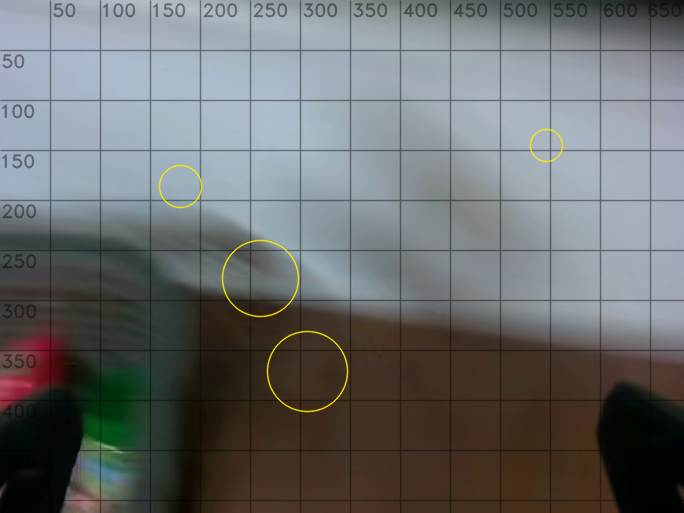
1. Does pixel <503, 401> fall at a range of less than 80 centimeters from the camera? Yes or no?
yes
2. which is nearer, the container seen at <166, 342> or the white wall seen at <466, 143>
the container
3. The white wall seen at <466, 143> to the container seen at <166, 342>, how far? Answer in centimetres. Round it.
approximately 27 centimeters
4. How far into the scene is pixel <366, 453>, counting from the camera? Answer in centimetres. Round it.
approximately 51 centimeters
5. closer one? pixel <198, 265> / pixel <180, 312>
pixel <180, 312>
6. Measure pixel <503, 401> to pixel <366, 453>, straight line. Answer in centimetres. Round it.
approximately 18 centimeters
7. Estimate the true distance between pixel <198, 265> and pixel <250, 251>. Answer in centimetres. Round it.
approximately 8 centimeters
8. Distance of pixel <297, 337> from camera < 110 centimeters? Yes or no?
yes
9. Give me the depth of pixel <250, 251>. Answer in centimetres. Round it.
approximately 53 centimeters
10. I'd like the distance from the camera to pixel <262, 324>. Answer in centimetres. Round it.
approximately 59 centimeters
